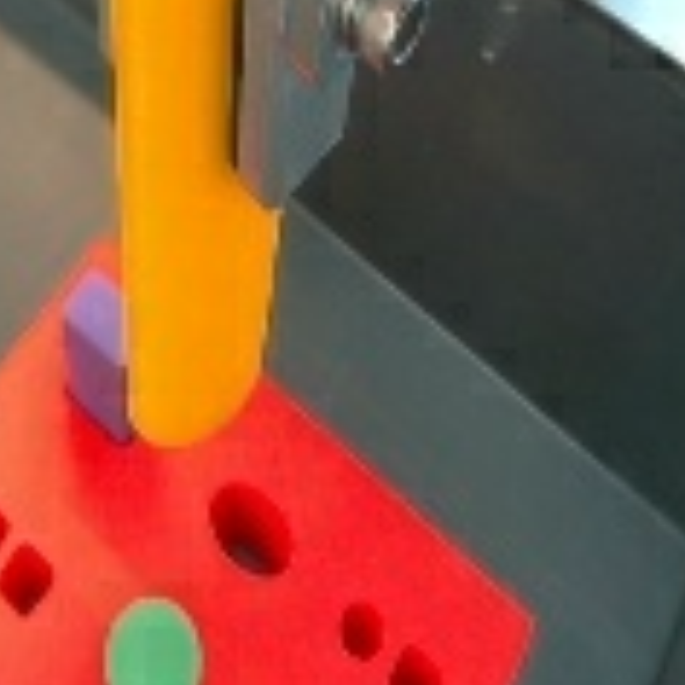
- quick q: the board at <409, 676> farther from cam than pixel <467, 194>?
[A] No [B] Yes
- [A] No
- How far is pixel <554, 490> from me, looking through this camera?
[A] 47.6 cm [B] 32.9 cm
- [A] 47.6 cm
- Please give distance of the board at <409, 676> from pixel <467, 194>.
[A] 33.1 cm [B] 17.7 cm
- [B] 17.7 cm
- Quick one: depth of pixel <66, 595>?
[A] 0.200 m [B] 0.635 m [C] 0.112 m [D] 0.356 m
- [D] 0.356 m
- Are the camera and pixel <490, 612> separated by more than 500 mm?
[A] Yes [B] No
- [B] No
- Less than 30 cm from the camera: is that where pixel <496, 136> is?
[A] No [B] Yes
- [A] No
